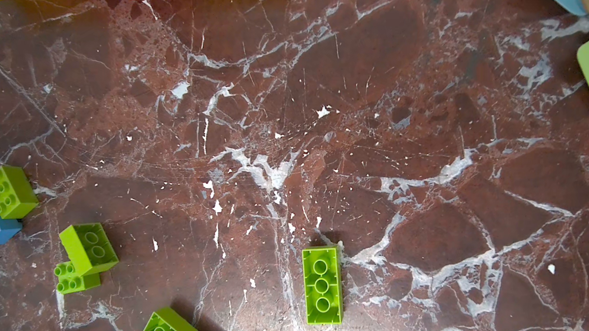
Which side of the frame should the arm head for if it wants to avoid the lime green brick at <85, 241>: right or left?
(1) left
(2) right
2
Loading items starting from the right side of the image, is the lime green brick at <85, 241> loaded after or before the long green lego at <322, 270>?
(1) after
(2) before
1
